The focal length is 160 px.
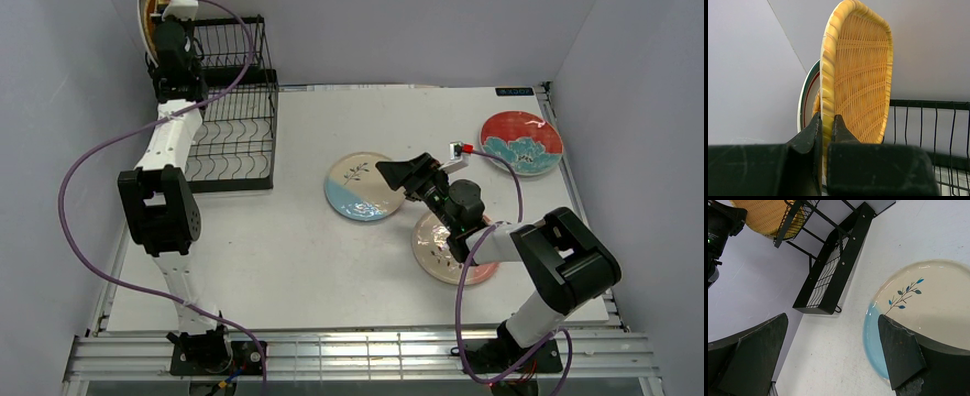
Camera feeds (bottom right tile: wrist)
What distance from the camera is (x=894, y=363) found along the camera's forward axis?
0.11 metres

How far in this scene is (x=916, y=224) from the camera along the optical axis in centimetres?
34.7

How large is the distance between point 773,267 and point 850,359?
23.02 inches

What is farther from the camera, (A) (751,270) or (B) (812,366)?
(A) (751,270)

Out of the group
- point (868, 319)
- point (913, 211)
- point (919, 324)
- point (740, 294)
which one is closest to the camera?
point (919, 324)

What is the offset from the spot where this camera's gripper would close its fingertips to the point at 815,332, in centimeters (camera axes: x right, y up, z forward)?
(-7.6, -9.7, 41.5)

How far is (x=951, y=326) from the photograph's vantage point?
202 millimetres

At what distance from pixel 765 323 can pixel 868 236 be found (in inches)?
19.31

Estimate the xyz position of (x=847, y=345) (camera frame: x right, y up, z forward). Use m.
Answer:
(0.020, -0.108, 0.378)

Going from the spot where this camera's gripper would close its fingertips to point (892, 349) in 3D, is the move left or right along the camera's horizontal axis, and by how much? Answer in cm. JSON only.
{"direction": "right", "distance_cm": 4.4}

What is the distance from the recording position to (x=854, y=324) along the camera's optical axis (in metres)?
0.39

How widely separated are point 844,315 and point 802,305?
302 millimetres

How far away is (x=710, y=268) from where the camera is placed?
380mm

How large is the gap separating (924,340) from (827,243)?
746mm

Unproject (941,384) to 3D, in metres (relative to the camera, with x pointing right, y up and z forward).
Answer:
(0.040, -0.033, 0.062)

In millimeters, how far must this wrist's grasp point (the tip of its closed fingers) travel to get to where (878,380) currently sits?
183

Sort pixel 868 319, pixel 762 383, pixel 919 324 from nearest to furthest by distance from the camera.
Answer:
pixel 762 383 < pixel 919 324 < pixel 868 319

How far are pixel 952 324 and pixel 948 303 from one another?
0.03m

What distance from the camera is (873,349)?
0.30m

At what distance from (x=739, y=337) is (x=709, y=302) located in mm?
712

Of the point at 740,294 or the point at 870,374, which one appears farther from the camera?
the point at 740,294

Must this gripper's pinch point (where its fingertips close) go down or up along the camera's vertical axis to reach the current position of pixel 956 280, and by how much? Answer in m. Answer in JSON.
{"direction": "up", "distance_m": 0.043}

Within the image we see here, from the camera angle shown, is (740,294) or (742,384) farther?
(740,294)

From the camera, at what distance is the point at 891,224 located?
1.416 feet

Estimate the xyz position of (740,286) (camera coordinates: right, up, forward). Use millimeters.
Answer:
(-424, 58, 680)

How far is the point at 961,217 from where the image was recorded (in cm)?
26.1

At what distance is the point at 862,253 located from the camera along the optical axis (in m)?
0.51
